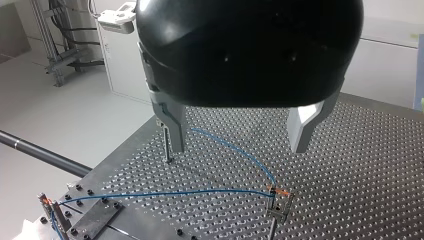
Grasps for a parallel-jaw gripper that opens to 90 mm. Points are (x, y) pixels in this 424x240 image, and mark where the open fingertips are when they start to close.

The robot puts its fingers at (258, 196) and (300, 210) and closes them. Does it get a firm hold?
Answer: Yes

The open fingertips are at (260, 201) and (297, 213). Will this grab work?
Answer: Yes

